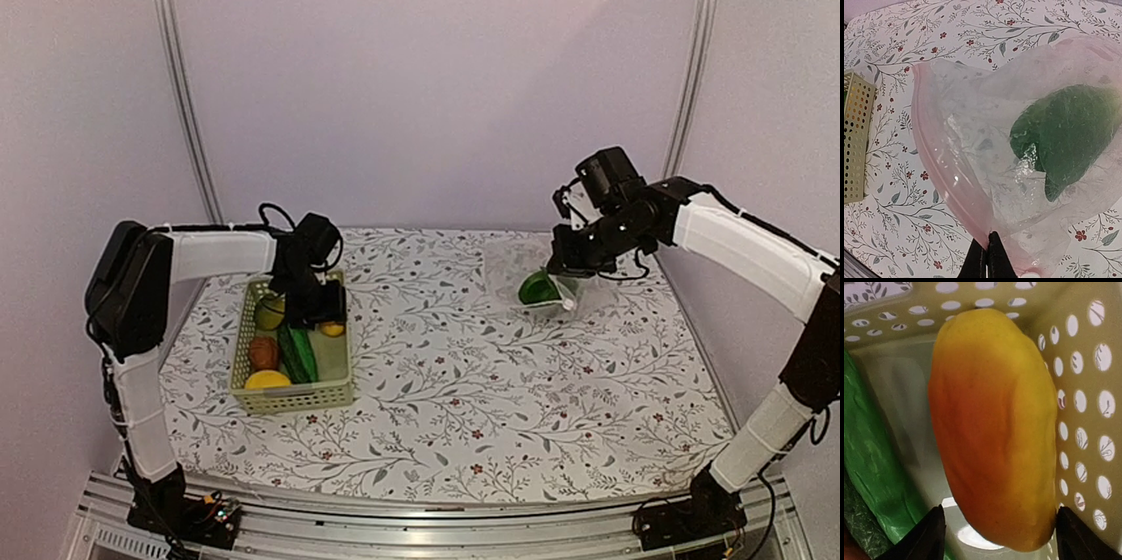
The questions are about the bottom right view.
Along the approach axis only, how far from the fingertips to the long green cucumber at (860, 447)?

0.011 meters

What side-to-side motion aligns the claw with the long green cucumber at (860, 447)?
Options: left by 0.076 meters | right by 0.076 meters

left by 0.076 meters

